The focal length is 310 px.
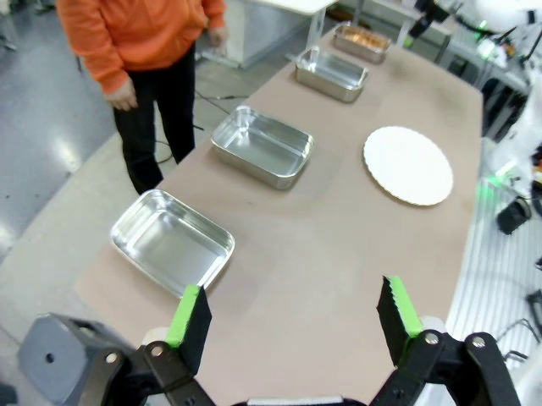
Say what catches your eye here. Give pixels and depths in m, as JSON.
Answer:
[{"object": "bread", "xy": [364, 38], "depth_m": 0.915}]

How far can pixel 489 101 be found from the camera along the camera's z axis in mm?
1809

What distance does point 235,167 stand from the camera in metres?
0.591

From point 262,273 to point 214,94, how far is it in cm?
183.1

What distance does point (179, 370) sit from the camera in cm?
8.5

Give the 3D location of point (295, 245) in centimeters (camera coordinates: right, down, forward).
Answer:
(4.2, 6.6, 52.6)

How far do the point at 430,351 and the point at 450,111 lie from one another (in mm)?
934

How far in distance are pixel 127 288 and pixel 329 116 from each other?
57.2 cm

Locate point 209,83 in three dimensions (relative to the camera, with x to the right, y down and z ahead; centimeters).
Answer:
(-45.1, -91.6, 210.9)

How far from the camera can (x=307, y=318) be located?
46.3 centimetres

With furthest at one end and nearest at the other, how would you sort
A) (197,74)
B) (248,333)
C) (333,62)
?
(197,74)
(333,62)
(248,333)

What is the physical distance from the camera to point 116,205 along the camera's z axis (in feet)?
5.129

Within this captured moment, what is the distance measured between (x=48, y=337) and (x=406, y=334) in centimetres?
104.0

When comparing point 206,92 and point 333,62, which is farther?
point 206,92

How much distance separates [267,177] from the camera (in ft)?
1.828

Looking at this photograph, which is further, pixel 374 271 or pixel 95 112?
pixel 95 112

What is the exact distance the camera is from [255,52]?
88.56 inches

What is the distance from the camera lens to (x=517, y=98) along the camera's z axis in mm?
1483
